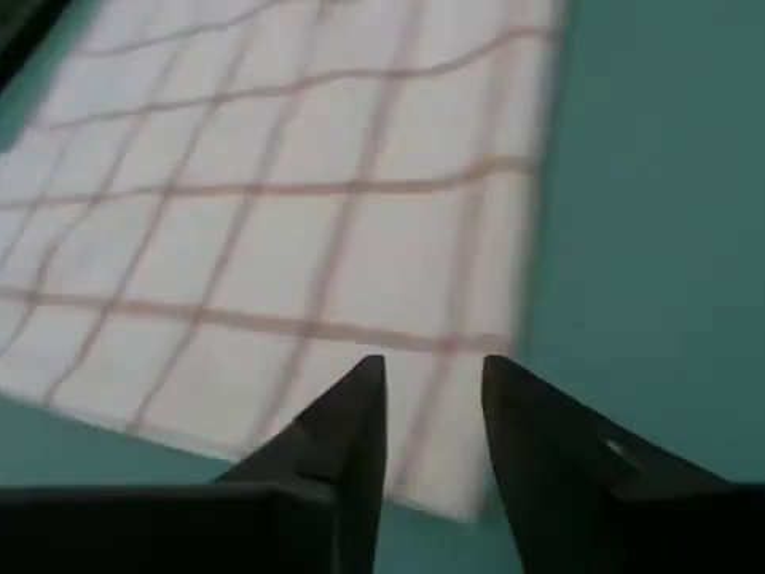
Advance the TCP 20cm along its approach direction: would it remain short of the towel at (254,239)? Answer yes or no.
No.
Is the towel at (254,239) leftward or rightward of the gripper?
Left.
